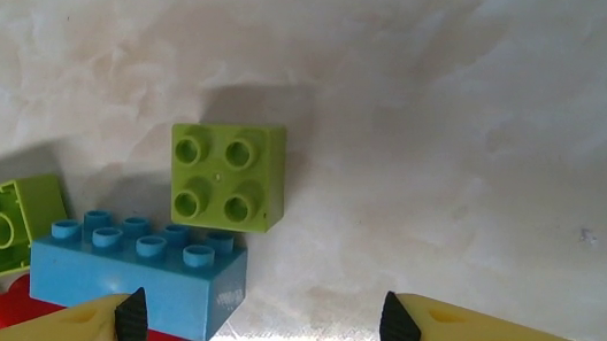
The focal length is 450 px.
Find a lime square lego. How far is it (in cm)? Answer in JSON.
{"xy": [227, 177], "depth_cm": 13.4}
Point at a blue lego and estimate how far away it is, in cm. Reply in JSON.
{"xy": [139, 273], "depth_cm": 13.3}
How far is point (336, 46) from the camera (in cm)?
14.2
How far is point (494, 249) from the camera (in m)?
0.132
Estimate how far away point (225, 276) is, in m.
0.137
